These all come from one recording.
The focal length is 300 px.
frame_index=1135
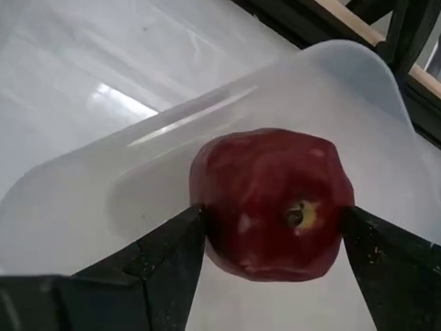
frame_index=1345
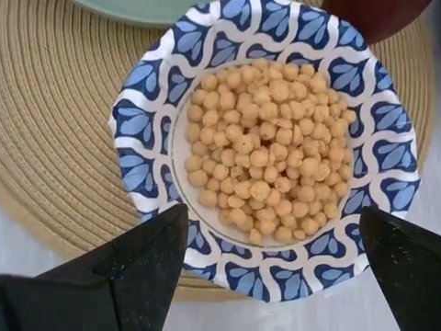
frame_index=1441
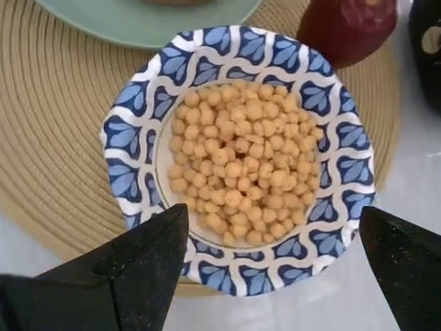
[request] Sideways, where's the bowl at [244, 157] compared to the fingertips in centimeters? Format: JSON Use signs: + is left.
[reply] {"left_cm": 1.3}
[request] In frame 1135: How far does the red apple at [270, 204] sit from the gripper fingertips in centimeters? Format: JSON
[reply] {"answer_cm": 1.4}
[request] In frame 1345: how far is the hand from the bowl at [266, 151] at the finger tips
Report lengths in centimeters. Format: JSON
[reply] {"answer_cm": 8.1}
